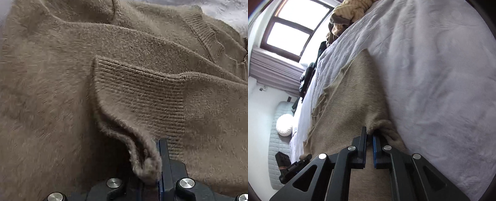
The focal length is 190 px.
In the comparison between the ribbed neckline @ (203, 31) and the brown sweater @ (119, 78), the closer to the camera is the brown sweater.
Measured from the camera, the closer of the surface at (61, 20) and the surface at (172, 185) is the surface at (172, 185).
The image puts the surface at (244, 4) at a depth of 30 centimeters.
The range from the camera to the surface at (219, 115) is 16 centimeters.
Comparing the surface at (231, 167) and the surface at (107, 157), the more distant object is the surface at (231, 167).
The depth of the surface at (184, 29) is 18 centimeters.
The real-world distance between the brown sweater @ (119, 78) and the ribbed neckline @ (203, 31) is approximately 13 centimeters.
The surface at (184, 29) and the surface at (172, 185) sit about 15 centimeters from each other.
